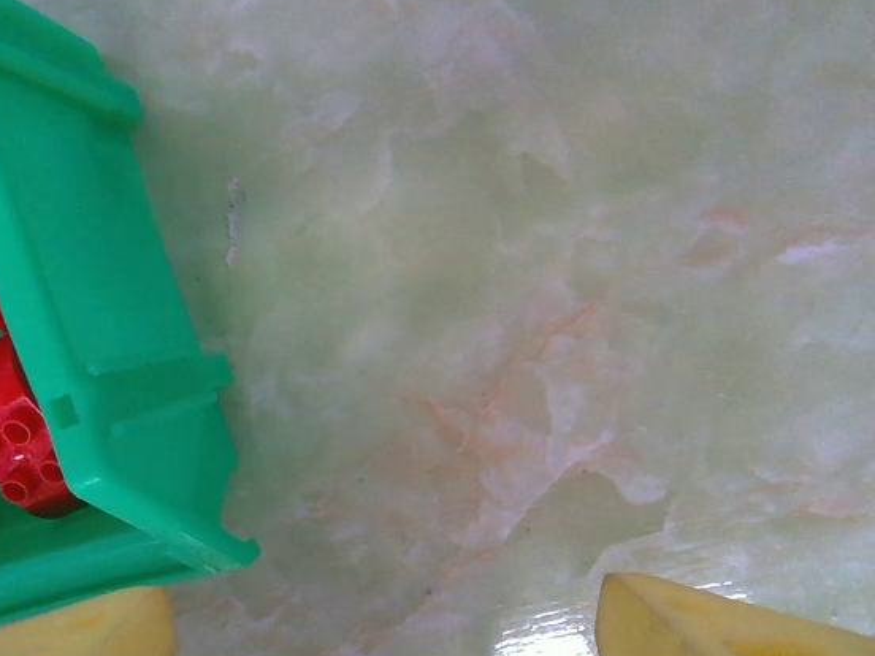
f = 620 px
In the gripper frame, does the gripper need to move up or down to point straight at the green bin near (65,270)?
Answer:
up
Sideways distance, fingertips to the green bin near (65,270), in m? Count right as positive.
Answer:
-0.072
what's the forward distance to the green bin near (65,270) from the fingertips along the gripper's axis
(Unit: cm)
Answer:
6.9
